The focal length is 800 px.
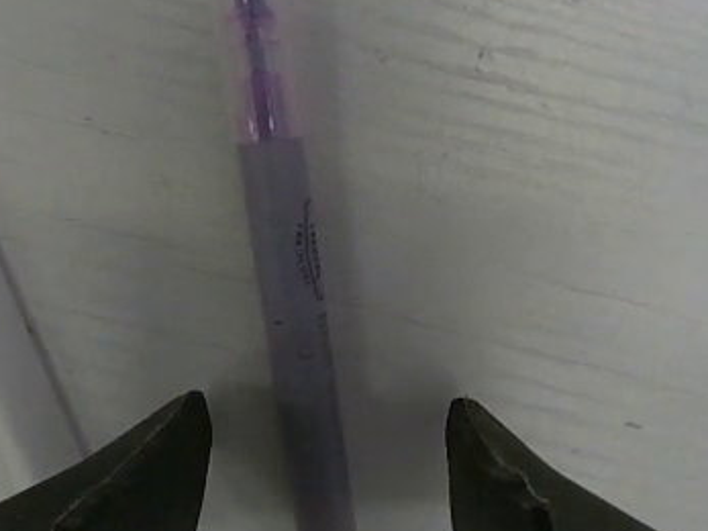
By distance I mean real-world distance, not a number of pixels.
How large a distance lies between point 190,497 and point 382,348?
0.141ft

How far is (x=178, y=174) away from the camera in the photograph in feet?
0.453

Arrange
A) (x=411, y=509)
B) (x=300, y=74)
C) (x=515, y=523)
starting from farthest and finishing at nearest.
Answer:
(x=411, y=509)
(x=300, y=74)
(x=515, y=523)

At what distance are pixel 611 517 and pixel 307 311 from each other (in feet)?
0.223

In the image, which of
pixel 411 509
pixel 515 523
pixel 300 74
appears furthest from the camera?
pixel 411 509

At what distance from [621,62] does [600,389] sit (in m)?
0.059

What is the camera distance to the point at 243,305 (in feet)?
0.473

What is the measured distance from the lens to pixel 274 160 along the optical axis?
135 millimetres

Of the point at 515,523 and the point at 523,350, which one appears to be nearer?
the point at 515,523

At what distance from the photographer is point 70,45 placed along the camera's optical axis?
133mm

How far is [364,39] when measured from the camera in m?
0.134

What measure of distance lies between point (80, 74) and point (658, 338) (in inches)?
4.40

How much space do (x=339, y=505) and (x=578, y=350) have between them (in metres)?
0.054

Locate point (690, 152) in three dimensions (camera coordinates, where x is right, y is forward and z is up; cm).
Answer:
(5.8, 13.9, 1.9)

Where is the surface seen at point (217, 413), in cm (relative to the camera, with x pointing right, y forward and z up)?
(-2.6, 14.9, -2.8)

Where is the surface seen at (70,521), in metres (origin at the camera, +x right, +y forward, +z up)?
(-0.031, 0.085, -0.028)

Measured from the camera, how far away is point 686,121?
138 mm

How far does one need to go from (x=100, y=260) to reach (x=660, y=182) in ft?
0.325

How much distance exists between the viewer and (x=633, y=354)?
0.486ft

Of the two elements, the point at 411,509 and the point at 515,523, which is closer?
the point at 515,523

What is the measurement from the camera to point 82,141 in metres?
0.136

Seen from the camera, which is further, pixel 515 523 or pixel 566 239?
pixel 566 239

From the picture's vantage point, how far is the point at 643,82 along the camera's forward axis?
13.6cm
